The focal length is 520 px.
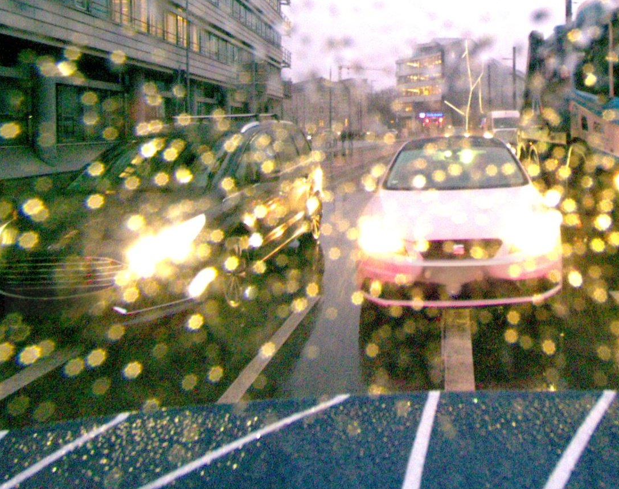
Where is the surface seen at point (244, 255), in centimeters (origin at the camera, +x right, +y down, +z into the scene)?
(-54, 8, 519)

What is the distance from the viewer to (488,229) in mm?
4037

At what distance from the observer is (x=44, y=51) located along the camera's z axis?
18457mm

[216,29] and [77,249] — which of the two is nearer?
[77,249]

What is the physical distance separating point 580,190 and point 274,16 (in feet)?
140

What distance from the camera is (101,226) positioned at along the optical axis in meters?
4.64

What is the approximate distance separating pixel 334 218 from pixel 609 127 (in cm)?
604

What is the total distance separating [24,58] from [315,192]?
15.5 m

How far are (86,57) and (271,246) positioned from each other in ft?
58.2

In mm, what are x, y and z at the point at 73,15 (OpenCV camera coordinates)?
(-7725, -7732, 18573)

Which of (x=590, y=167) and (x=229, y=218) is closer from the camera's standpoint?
(x=229, y=218)

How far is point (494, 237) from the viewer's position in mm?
4009

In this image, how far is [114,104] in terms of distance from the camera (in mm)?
24646

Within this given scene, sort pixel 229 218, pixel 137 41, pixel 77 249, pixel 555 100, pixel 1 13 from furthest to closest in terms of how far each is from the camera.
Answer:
pixel 137 41, pixel 1 13, pixel 555 100, pixel 229 218, pixel 77 249

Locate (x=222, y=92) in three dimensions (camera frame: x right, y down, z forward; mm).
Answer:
(-5596, -10202, 35888)

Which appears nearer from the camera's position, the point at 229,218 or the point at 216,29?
the point at 229,218

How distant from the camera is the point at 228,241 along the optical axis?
186 inches

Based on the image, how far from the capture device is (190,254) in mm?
4380

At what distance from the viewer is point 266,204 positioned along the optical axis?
5.71 m

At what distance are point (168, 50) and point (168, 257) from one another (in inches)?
922

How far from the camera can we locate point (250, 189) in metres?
5.27

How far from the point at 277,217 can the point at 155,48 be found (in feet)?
68.6

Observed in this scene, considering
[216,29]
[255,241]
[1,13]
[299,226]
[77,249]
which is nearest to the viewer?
[77,249]
